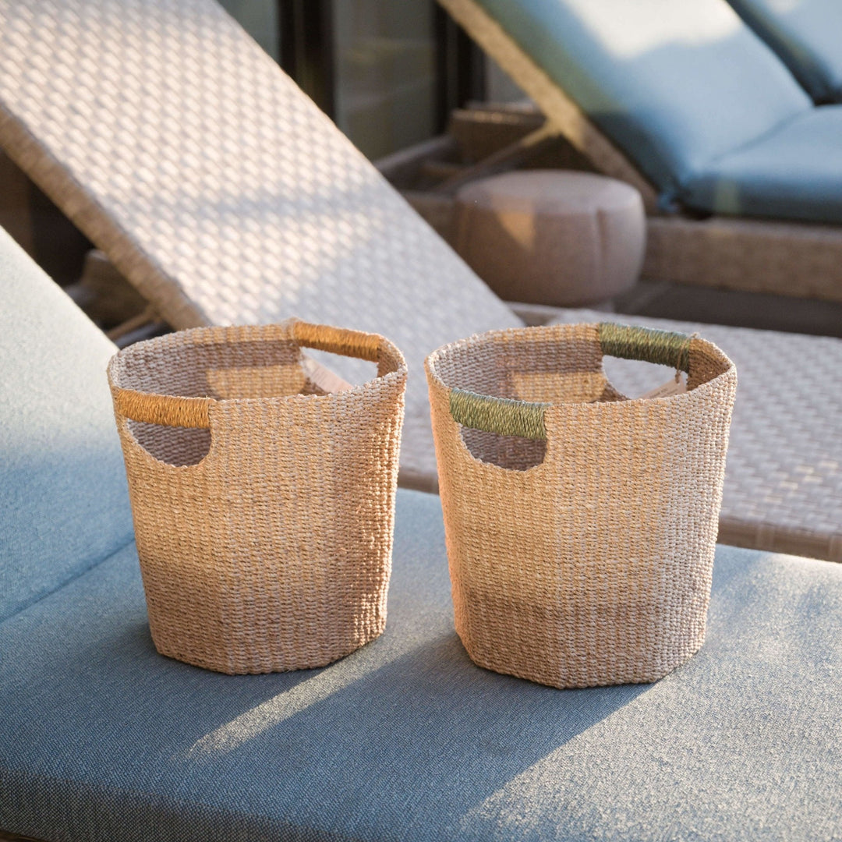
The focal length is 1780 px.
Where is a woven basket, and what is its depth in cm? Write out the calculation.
Location: (580, 501)
Edges: (565, 327), (592, 685)
Span in the image = √((592 − 565)² + (685 − 327)²) = 359 px
True span ≈ 28.8 cm
Distance = focal length × true span ÷ span in the image = 1780 × 28.8 ÷ 359 = 142.8 cm
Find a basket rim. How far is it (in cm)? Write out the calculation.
Location: (560, 334)
Edges: (432, 352), (735, 369)
Span in the image = √((735 − 432)² + (369 − 352)²) = 303 px
True span ≈ 27.1 cm
Distance = focal length × true span ÷ span in the image = 1780 × 27.1 ÷ 303 = 159.2 cm
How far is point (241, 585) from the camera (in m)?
1.45
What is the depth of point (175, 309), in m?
2.11
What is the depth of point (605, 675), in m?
1.45
